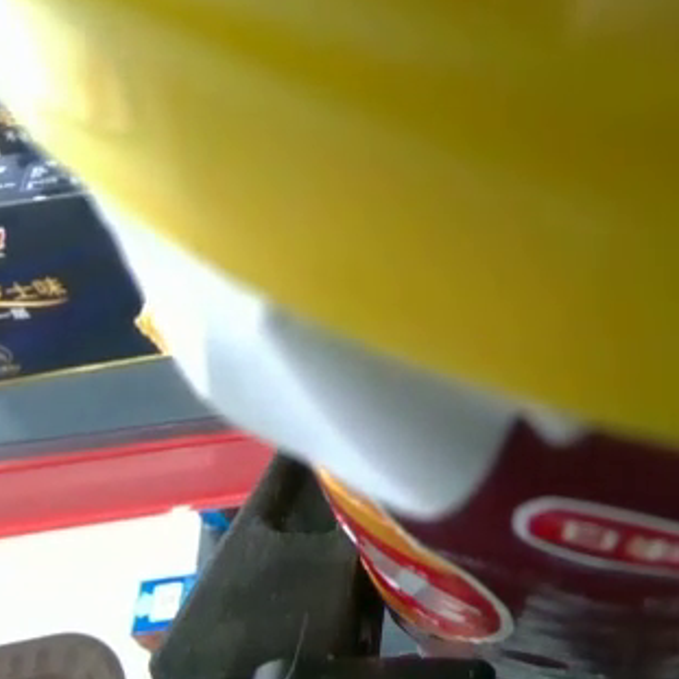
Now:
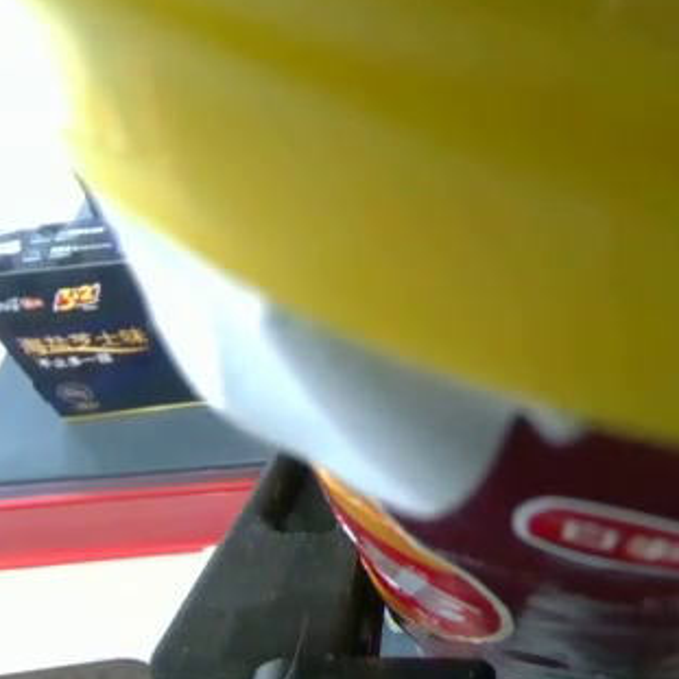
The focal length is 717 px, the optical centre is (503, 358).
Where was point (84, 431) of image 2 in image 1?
[5, 396]
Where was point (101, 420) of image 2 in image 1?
[25, 384]
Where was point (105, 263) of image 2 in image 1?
[6, 203]
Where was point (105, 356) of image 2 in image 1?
[21, 312]
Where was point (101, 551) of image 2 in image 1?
[33, 523]
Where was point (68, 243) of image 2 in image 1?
out of view
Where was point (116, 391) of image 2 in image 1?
[38, 351]
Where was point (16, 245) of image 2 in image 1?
out of view
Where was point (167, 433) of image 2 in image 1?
[98, 393]
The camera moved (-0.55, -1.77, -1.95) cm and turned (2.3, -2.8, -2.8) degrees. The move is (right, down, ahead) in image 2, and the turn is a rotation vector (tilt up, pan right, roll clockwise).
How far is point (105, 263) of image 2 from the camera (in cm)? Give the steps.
Same point in image 1: (6, 203)
Lens distortion: small
Corrected for the turn = (6, 203) rotated by (-2.3, 2.8, 2.8) degrees = (67, 215)
Disparity in y = 215 - 263 = -48 px
Pixels from centre = 215 - 358 = -143 px
Depth = (focal length × move down - pixels from centre × move ahead) / disparity = (717 × (-1.77) - (-143) × (-1.95)) / (-48) = (-1269.09 - 278.85) / (-48) = -1547.94 / (-48) = 32.2 cm
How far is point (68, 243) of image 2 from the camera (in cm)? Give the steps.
Same point in image 1: out of view, so can't triangulate
Estimated depth ≈ 32.9 cm
